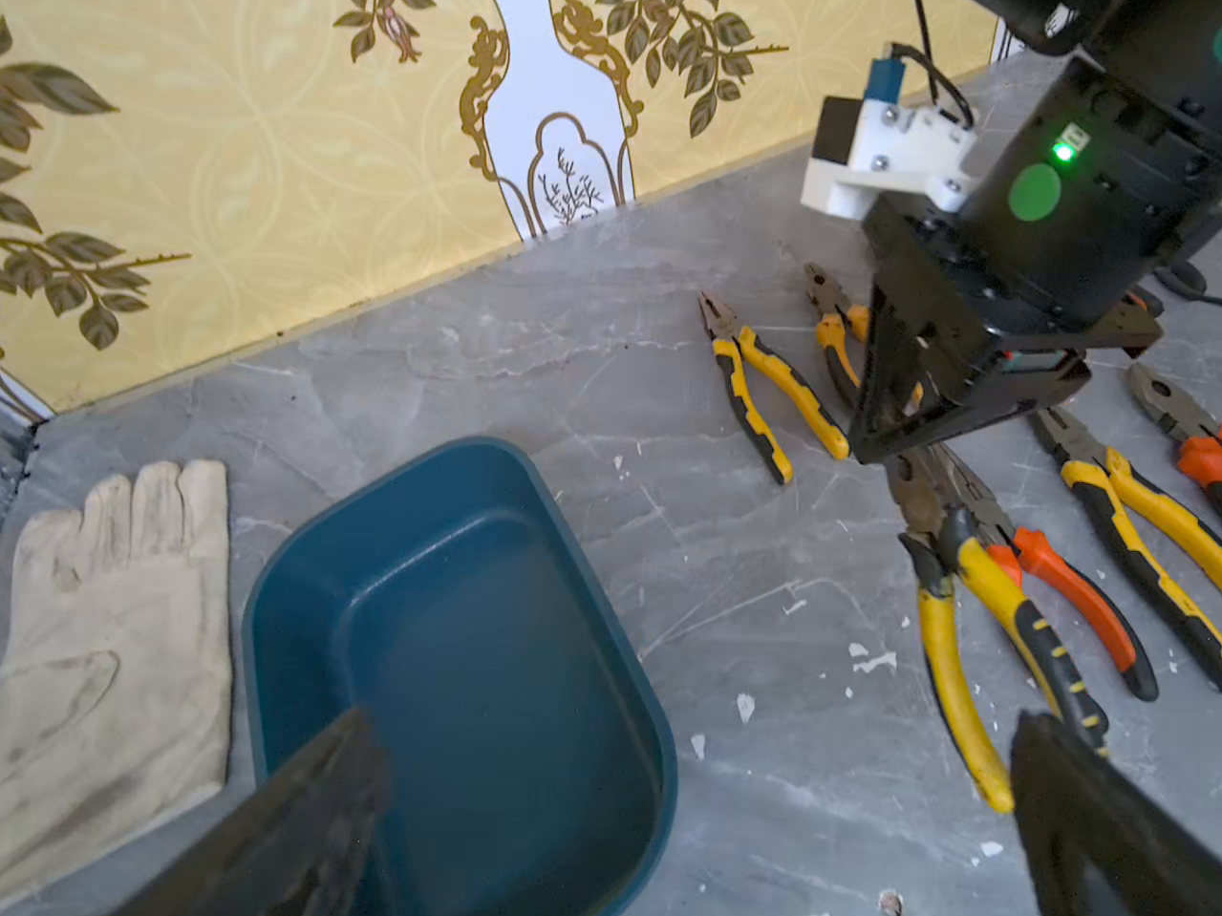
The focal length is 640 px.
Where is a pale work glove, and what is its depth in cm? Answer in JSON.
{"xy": [101, 674], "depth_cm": 38.6}
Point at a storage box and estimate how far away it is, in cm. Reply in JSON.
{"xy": [479, 625], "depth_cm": 37.7}
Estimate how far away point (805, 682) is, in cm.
33.8
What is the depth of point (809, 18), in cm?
60.9
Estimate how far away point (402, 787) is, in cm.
32.8
